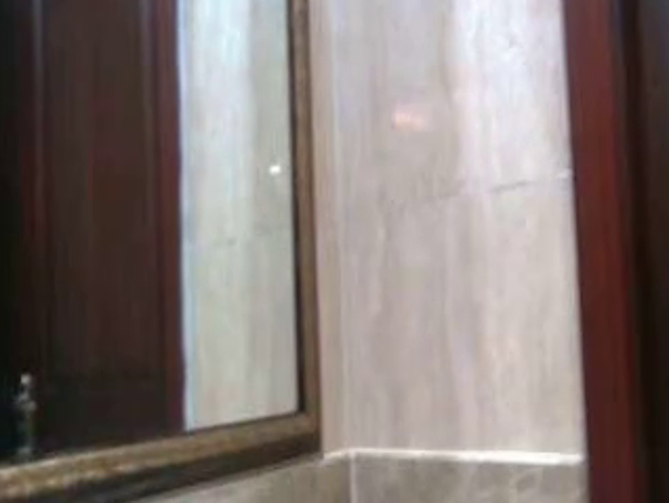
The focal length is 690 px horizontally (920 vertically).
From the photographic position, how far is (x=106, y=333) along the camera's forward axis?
156.8cm

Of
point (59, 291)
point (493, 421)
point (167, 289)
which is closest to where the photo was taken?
point (493, 421)

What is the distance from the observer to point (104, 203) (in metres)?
1.593

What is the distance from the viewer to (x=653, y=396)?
2.909ft

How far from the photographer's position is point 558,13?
949mm

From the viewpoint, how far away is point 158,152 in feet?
4.476

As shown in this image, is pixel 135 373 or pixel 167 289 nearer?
pixel 167 289

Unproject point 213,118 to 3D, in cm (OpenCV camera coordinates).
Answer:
(-21.8, -17.9, 129.9)

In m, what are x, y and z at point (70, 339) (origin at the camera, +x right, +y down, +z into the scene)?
(-0.604, 0.156, 1.639)

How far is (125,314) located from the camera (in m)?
1.530

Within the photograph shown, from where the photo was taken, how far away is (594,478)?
0.848 meters

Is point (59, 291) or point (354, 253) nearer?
point (354, 253)

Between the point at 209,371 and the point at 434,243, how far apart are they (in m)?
0.466

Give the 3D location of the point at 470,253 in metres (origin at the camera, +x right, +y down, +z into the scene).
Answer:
(0.199, 0.003, 0.993)

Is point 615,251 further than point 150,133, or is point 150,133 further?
point 150,133

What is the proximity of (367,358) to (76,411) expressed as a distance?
2.766ft

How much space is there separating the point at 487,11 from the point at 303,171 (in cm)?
32.1

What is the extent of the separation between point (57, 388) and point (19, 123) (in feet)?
1.661

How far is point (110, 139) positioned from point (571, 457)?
114.1 cm

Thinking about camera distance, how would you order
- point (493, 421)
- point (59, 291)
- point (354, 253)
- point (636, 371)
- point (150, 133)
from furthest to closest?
point (59, 291), point (150, 133), point (354, 253), point (493, 421), point (636, 371)

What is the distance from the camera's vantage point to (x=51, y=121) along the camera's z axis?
172.1cm

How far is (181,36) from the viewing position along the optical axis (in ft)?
4.435

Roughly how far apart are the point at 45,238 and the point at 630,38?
1.361m
